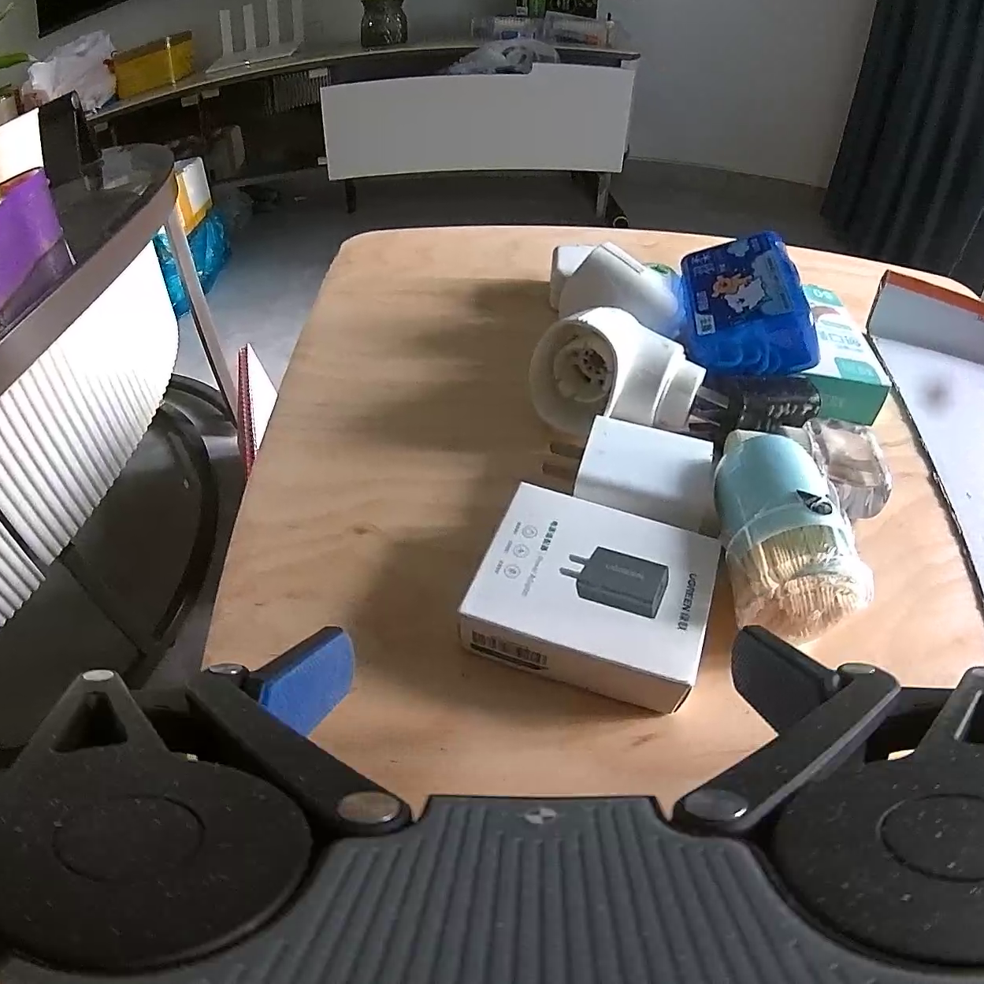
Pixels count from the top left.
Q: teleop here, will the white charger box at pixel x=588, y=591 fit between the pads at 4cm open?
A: No
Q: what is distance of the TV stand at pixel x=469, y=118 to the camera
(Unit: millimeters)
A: I'd estimate 918mm.
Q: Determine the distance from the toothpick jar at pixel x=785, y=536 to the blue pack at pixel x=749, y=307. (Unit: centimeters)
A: I'd say 11.9cm.
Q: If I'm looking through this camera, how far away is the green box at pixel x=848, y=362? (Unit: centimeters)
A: It's 27.0cm away.
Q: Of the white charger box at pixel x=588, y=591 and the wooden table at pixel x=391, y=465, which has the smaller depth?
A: The white charger box, it seems.
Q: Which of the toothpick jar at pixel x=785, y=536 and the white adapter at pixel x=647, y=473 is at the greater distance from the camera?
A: It would be the white adapter.
